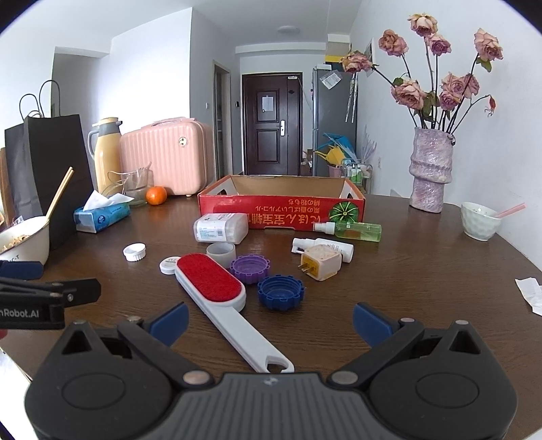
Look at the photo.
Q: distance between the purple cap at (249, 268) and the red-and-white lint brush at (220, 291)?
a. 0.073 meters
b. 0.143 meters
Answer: a
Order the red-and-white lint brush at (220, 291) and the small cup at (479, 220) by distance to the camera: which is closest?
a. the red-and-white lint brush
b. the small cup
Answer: a
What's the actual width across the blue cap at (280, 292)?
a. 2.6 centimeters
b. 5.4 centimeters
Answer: b
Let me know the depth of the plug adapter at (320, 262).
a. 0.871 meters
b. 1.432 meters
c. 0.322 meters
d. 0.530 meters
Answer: c
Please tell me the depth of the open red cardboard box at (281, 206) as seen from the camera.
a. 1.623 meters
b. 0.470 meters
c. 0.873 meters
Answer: b
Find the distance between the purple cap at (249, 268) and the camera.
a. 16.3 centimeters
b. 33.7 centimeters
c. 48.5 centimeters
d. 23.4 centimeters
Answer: b
